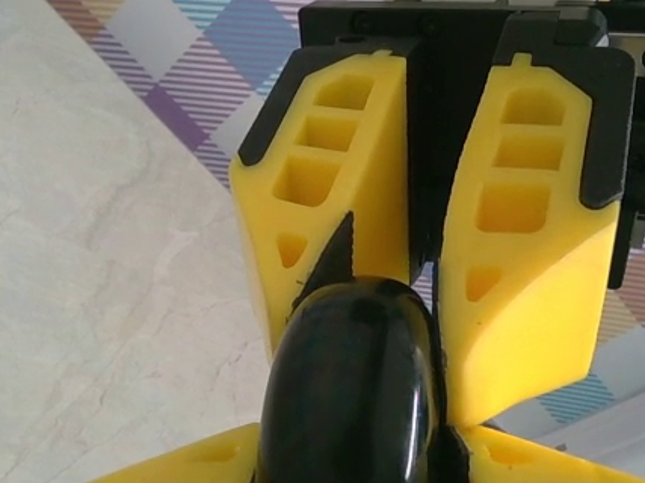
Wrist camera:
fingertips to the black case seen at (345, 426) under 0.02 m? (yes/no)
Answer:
No
